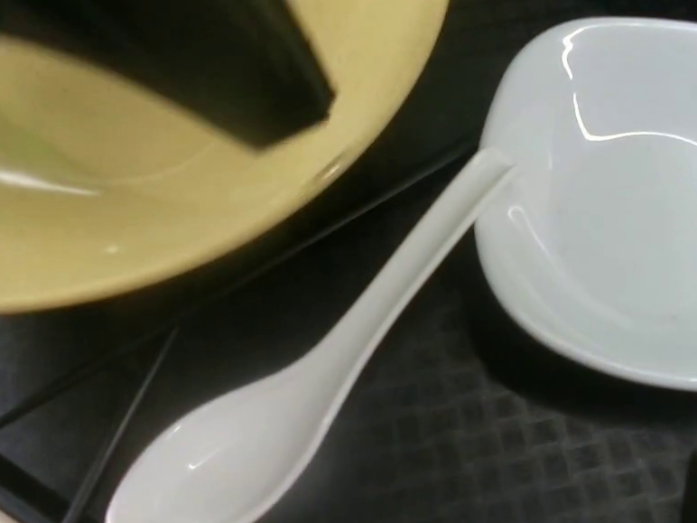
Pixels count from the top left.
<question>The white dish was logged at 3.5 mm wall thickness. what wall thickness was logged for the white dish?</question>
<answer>The logged wall thickness is 3.5 mm.</answer>
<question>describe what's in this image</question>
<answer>A white spoon lies on a dark woven-patterned surface between a yellow dish and a white dish, with a dark blocky object over the yellow one.</answer>
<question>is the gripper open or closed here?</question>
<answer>Can't tell from this view, the jaws aren't clearly visible.</answer>
<question>How far away from the viewer does pixel (515, 119) sit? Reply in plain English.</question>
<answer>I'd say 263 mm.</answer>
<question>depth from camera for the black tray @ (485, 461)
Reply in plain English.</question>
<answer>250 mm from the camera.</answer>
<question>How far do you reckon the spoon @ (286, 407) is from the white plate @ (684, 218)? Reply in plain English.</question>
<answer>They're about 148 mm apart.</answer>
<question>From where this photo was taken, how far away is the white plate @ (684, 218)? Reply in plain English.</question>
<answer>Estimated at 271 mm.</answer>
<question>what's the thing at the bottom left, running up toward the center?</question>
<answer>It's a white spoon.</answer>
